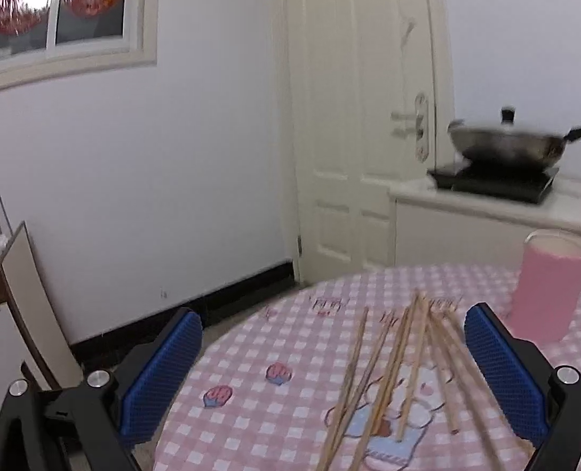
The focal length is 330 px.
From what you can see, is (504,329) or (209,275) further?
(209,275)

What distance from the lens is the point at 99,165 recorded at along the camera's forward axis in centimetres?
124.1

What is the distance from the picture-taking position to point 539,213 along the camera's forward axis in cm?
48.3

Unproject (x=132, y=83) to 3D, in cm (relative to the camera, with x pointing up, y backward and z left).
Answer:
(65.0, -123.1, 72.2)

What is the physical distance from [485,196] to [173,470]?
70.1 cm

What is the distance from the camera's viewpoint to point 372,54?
116.4 centimetres

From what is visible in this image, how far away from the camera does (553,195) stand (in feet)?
1.91

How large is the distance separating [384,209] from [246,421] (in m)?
1.23

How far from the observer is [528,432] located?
5.7cm

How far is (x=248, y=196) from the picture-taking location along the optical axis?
172.7cm

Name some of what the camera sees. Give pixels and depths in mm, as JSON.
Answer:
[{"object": "round counter", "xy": [252, 425], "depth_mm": 250}]

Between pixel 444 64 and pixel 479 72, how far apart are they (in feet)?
0.45

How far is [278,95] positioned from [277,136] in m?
0.23

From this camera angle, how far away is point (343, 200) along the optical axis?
5.039ft

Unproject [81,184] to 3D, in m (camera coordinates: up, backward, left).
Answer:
(0.200, -1.208, 0.910)

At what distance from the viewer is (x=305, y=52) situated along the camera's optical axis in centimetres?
144.1

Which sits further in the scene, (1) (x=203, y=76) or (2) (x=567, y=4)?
(1) (x=203, y=76)

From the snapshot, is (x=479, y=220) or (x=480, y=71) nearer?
(x=479, y=220)
